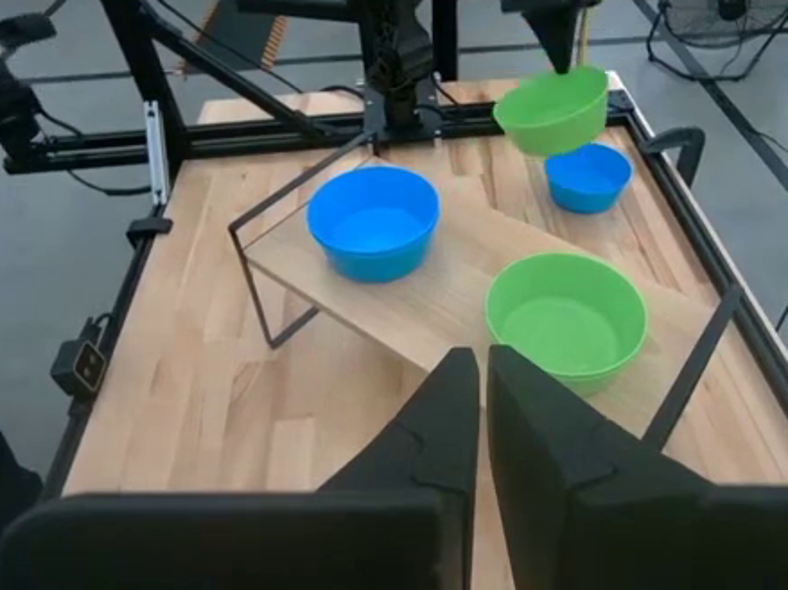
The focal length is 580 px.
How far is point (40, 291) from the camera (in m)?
1.898
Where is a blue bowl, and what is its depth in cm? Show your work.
Location: (374, 207)
Opposite edges: (307, 224), (435, 224)
Size in the image = 435 - 307 = 128 px
Real size ≈ 11.8 cm
Distance from the camera = focal length · real size / size in the image = 580 · 11.8 / 128 = 53.5 cm
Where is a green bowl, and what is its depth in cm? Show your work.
Location: (566, 312)
Opposite edges: (501, 271), (634, 354)
Size in the image = √((634 - 501)² + (354 - 271)²) = 157 px
Real size ≈ 11.8 cm
Distance from the camera = focal length · real size / size in the image = 580 · 11.8 / 157 = 43.6 cm
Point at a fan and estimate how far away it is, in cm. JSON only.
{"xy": [733, 0], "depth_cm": 255.5}
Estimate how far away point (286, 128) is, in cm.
95.6
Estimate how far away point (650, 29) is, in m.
3.151
